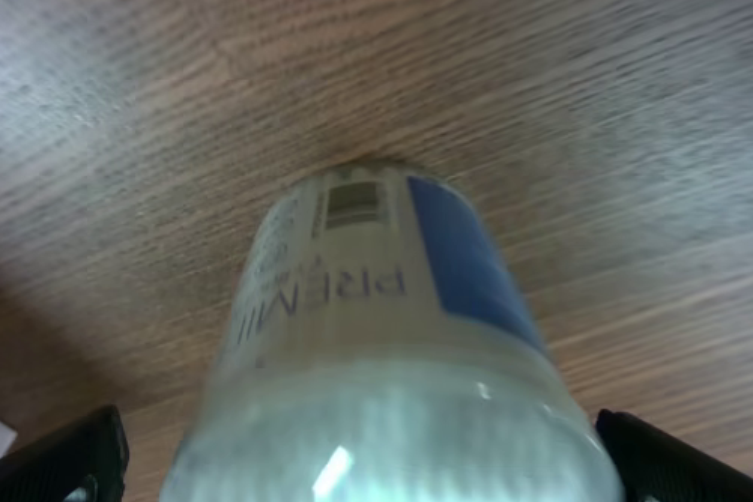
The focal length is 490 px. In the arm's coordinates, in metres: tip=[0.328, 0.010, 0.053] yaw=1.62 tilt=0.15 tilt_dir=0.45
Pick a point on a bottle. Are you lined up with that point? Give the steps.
Bottle: at (391, 414)
Where the gripper would land: (359, 249)
Gap right in the image ≈ 0.002 m
Gap up in the image ≈ 0.026 m (measured in the arm's xy plane; from this camera angle, the point appears below the landing spot)
Image right, in the arm's axes = (cos(yaw), sin(yaw)) = (cos(1.62), sin(1.62)) = (-0.049, 0.999)
Image up, in the arm's axes = (-sin(yaw), cos(yaw)) = (-0.999, -0.049)
Move = gap right · image right + gap up · image up = 0.002 · (-0.049, 0.999) + 0.026 · (-0.999, -0.049) = (-0.026, 0.001) m
New position = tip + move = (0.328, 0.010) + (-0.026, 0.001) = (0.302, 0.011) m
Length of the move = √((-0.026)² + 0.001²) = 0.026 m
Lined up (within 0.02 m)? 0.026 ≥ 0.02, so no
